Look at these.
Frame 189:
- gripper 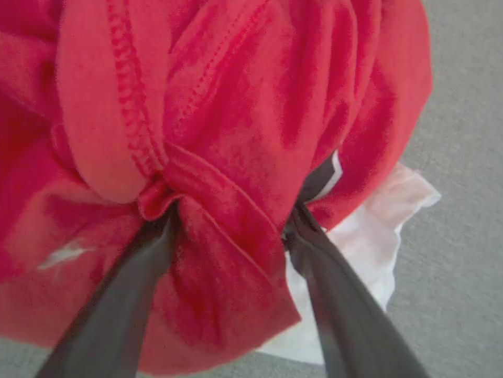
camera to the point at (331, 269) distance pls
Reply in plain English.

0.074 m, roughly.

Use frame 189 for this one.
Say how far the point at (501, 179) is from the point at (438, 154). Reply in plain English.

Around 0.040 m, point to point.

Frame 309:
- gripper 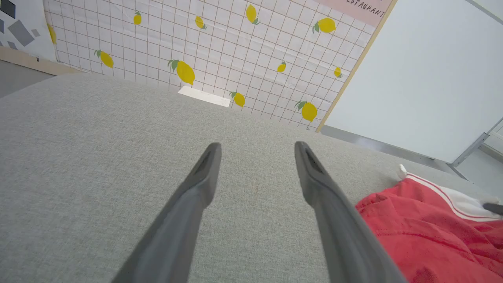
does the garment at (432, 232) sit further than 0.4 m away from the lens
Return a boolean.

False

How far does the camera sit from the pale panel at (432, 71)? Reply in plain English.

I'd estimate 0.988 m.

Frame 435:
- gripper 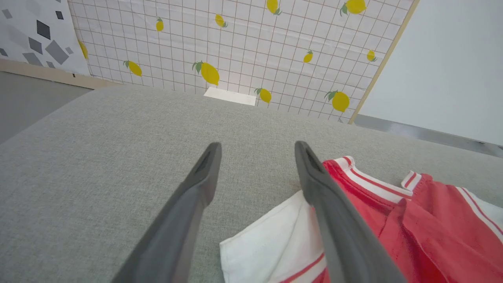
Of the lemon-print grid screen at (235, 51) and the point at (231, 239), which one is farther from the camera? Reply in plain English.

The lemon-print grid screen at (235, 51), I'd say.

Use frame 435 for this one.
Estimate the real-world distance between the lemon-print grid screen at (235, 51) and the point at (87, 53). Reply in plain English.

0.673 m

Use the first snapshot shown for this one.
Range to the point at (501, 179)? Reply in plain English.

Roughly 0.140 m.

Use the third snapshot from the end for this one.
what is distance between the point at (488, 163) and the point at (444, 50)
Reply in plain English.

It comes to 0.062 m.

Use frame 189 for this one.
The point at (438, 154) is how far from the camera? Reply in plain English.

Estimated at 0.132 m.

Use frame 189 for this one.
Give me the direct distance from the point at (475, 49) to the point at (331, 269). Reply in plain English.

About 0.158 m.

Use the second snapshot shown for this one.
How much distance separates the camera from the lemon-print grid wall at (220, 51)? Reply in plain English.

Looks like 0.780 m.

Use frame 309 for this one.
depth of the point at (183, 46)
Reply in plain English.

Roughly 0.773 m from the viewpoint.

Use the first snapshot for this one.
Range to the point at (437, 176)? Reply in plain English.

I'd say 0.131 m.

